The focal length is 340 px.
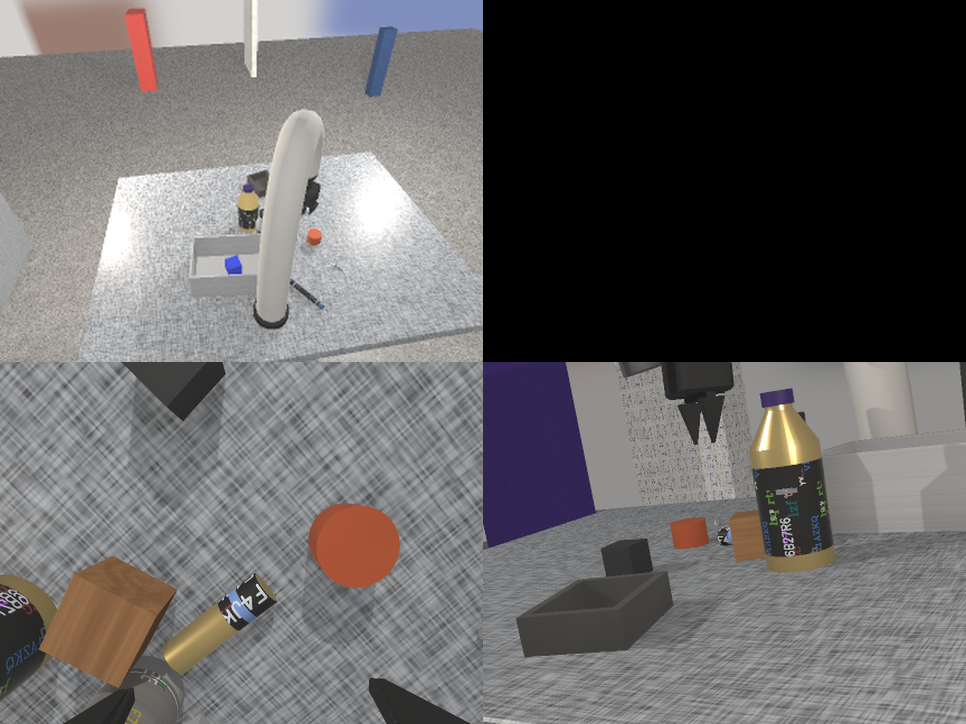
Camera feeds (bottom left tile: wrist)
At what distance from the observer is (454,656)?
0.210 metres

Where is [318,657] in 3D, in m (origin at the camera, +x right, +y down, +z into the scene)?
(0.049, 0.072, 0.214)

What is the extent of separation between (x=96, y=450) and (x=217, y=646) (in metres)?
0.132

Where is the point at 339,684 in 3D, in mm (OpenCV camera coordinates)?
(63, 91, 217)

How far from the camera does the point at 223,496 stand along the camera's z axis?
20.1 centimetres

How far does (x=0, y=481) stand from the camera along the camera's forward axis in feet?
0.676

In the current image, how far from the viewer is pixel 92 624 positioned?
171 millimetres

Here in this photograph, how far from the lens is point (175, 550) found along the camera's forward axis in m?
0.208

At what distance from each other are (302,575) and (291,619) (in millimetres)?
29

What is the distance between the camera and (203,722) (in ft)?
0.720

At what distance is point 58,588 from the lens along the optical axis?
215 mm

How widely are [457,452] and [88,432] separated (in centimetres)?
21.0

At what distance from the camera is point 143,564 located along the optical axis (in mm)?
210

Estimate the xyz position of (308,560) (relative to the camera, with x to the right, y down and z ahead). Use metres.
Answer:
(0.040, 0.011, 0.205)

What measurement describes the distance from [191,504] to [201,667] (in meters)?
0.102

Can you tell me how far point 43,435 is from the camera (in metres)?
0.200

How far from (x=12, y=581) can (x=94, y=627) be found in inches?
2.90

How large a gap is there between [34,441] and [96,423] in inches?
1.47
